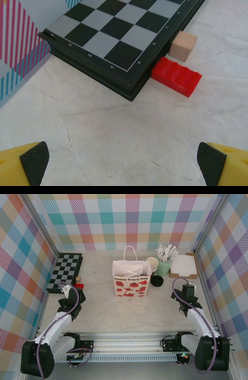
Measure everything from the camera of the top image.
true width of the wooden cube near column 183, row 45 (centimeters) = 3.0
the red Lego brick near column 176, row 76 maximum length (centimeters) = 6.2
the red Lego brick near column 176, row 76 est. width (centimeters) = 3.5
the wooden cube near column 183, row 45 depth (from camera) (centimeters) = 22.4
